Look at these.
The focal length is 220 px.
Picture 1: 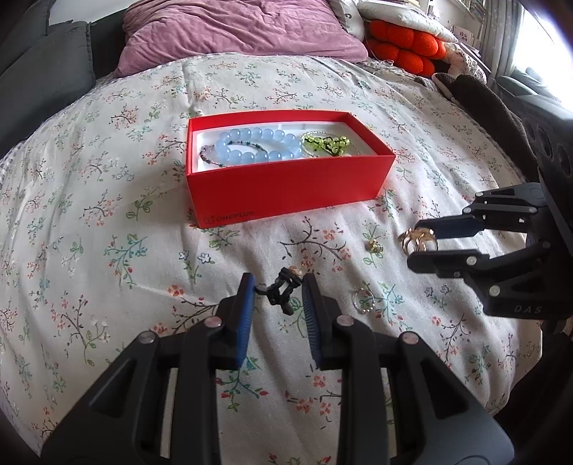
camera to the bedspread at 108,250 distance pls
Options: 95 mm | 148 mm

148 mm

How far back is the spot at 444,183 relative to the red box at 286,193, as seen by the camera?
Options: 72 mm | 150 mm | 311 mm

72 mm

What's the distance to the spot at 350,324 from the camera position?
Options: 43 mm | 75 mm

75 mm

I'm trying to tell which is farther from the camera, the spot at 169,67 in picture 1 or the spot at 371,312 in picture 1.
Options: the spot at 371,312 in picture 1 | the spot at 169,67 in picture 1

the spot at 169,67 in picture 1

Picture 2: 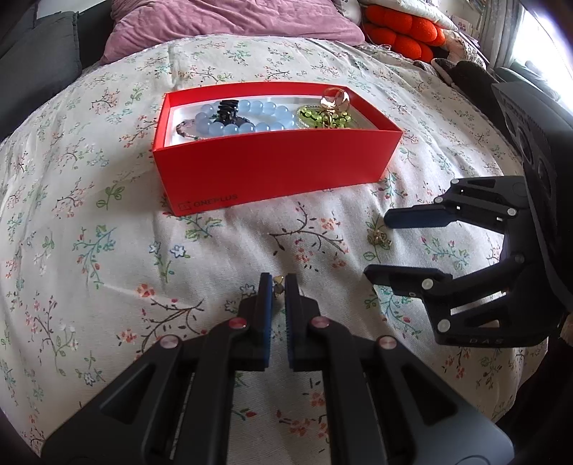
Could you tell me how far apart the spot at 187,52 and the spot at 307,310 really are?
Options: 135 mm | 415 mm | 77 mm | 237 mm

415 mm

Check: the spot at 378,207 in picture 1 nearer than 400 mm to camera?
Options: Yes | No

Yes

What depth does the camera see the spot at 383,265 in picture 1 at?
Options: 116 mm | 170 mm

170 mm

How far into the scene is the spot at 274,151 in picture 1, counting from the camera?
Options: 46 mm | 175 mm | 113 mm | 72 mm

175 mm

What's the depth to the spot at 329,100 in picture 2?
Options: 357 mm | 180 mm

180 mm

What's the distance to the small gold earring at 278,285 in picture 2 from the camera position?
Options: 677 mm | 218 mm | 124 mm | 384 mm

124 mm

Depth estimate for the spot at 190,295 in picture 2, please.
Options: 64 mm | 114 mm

114 mm

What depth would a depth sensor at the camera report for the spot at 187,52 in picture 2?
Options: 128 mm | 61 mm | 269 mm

269 mm

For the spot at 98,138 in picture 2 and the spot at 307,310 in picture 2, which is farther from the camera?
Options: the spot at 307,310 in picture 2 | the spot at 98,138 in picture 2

the spot at 98,138 in picture 2

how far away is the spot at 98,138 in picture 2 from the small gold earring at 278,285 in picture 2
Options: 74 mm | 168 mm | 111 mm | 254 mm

254 mm

